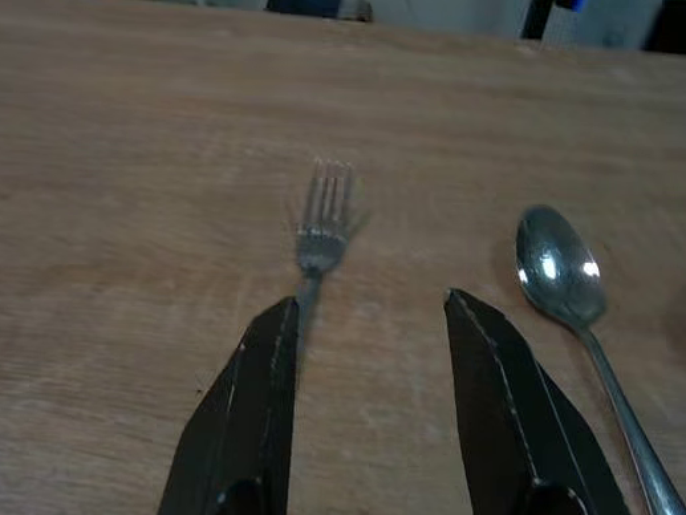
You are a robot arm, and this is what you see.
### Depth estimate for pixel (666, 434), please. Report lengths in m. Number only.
0.212

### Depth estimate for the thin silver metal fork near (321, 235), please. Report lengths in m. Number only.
0.281

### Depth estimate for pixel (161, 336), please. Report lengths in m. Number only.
0.227

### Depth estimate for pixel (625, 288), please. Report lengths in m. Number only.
0.276

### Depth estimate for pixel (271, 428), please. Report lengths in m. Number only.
0.077

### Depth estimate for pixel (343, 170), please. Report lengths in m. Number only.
0.339

